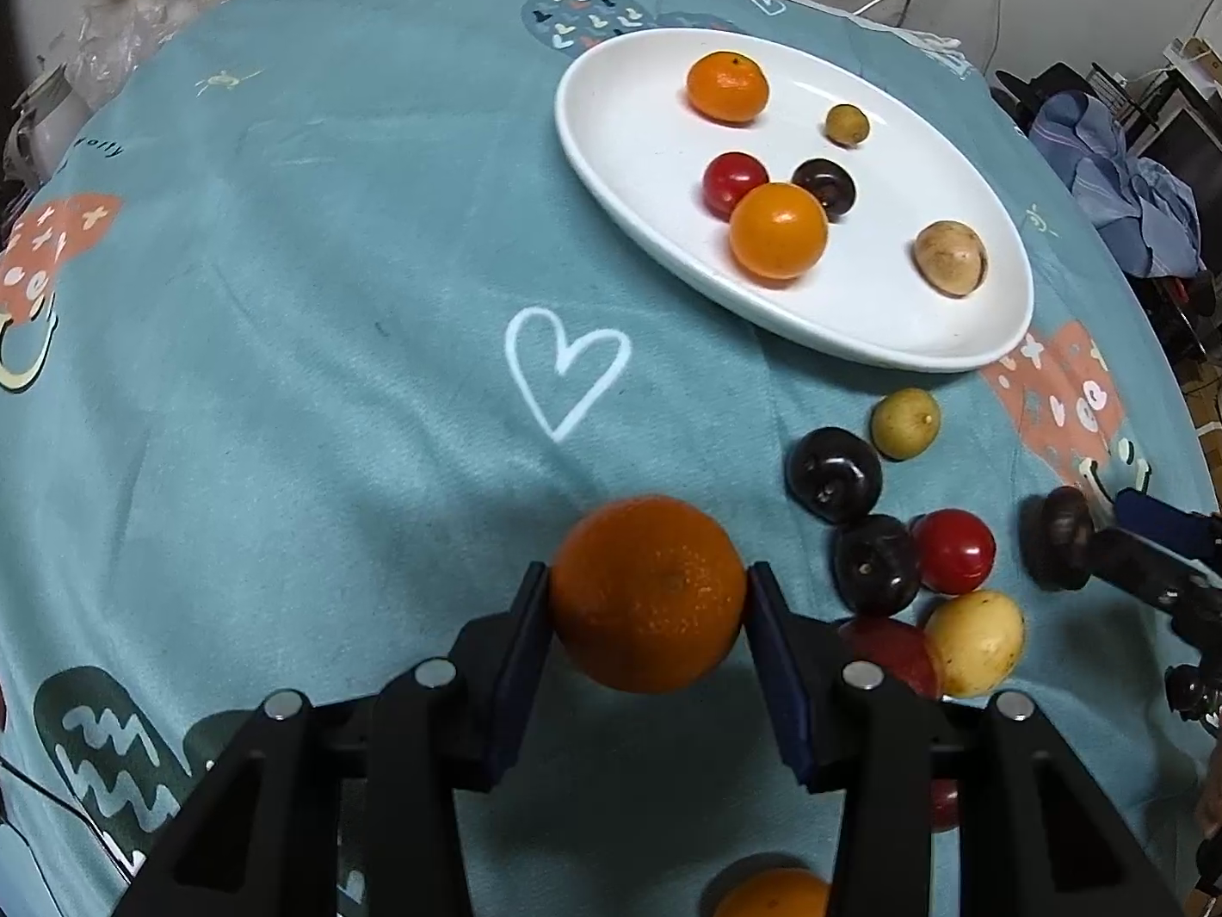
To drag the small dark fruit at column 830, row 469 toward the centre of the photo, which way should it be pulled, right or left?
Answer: left
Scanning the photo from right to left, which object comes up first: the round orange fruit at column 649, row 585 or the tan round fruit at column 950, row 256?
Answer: the tan round fruit
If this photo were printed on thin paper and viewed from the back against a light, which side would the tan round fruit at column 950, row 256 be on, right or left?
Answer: left
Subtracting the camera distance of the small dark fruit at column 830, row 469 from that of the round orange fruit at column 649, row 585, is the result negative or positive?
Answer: negative
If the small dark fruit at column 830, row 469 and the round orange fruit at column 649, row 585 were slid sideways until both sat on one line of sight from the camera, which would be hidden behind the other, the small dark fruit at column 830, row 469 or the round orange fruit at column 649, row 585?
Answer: the small dark fruit
